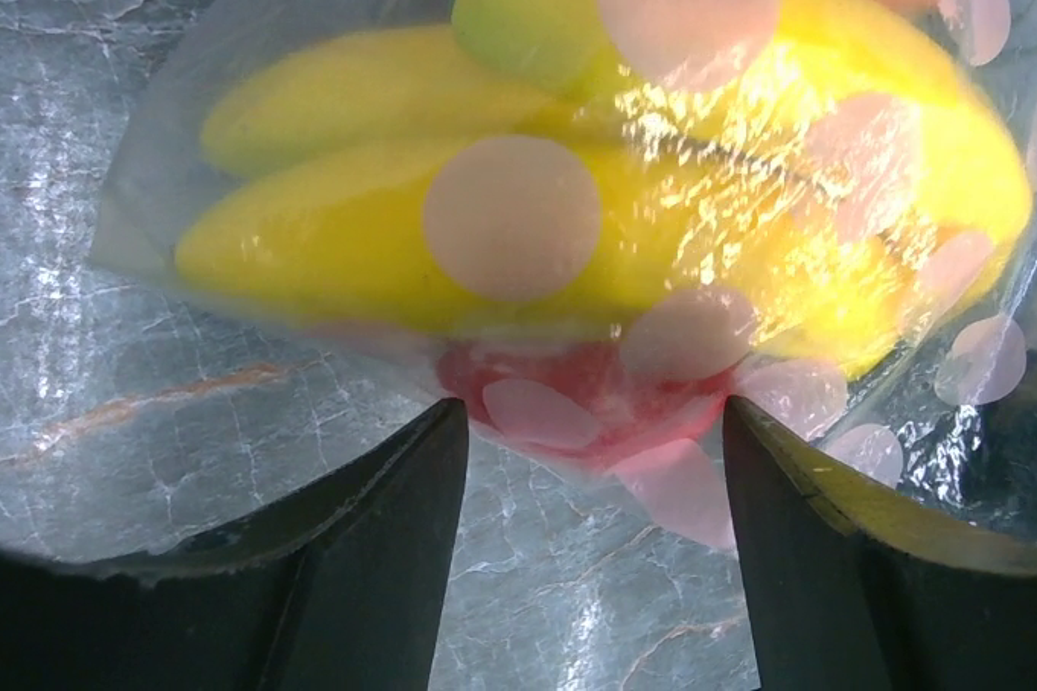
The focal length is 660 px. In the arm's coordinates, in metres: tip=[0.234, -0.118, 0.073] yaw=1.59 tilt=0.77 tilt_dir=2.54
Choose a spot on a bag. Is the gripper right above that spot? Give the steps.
Bag: pixel (629, 189)
Spot straight below the gripper: (592, 409)
Error right in the image ≈ -0.002 m
Error up in the image ≈ 0.050 m
Image right, in the arm's axes = (cos(yaw), sin(yaw)) = (cos(1.59), sin(1.59)) = (-0.019, 1.000)
Image up, in the arm's axes = (-sin(yaw), cos(yaw)) = (-1.000, -0.019)
Move = error right * image right + error up * image up = -0.002 * (-0.019, 1.000) + 0.050 * (-1.000, -0.019) = (-0.050, -0.003) m
Goal = tip + move = (0.234, -0.118) + (-0.050, -0.003) = (0.184, -0.121) m
Length of the move = sqrt((-0.050)^2 + (-0.003)^2) = 0.050 m
Lined up (within 0.02 m)? 0.050 >= 0.02, so no
